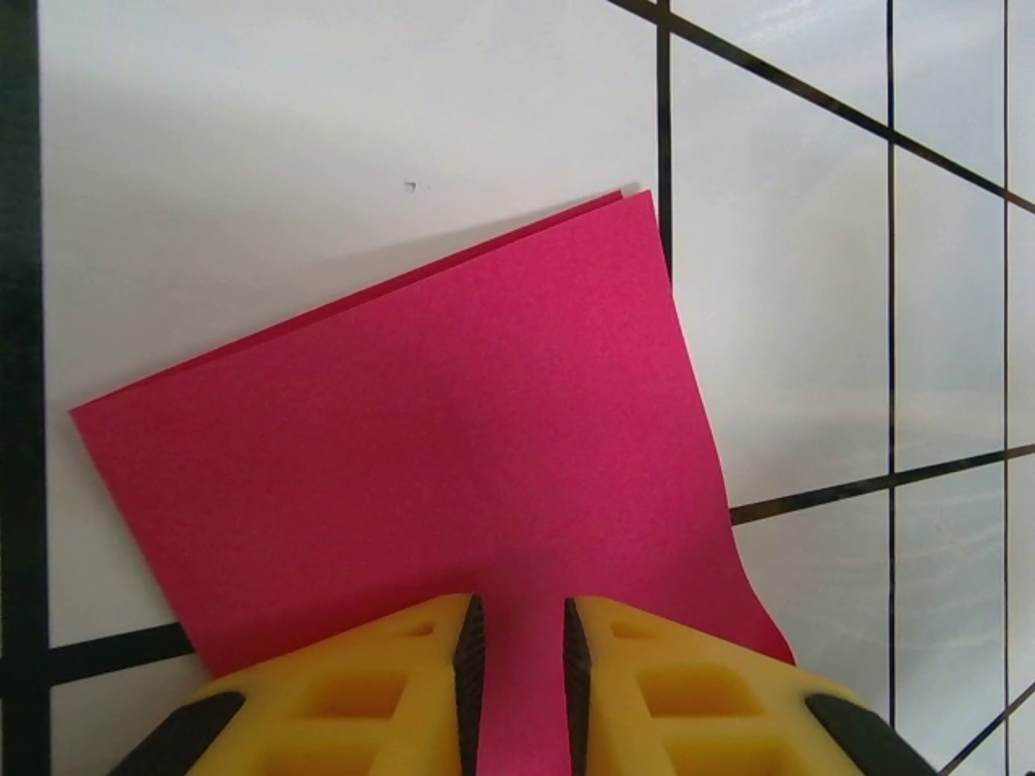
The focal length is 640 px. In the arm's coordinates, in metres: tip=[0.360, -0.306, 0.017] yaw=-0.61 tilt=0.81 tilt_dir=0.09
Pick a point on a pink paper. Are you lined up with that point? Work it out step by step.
Pink paper: pixel (487, 429)
Spot straight below the gripper: (494, 612)
Error right in the picture ≈ -0.001 m
Error up in the picture ≈ 0.028 m
Picture right, in the arm's axes = (cos(yaw), sin(yaw)) = (cos(-0.61), sin(-0.61)) = (0.820, -0.573)
Picture up, in the arm's axes = (-sin(yaw), cos(yaw)) = (0.573, 0.820)
Move = error right × picture right + error up × picture up = -0.001 × (0.820, -0.573) + 0.028 × (0.573, 0.820) = (0.015, 0.024) m
Target = tip + move = (0.360, -0.306) + (0.015, 0.024) = (0.375, -0.282) m
Distance to move = √(0.015² + 0.024²) = 0.028 m
Lined up (within 0.02 m)? 0.028 ≥ 0.02, so no
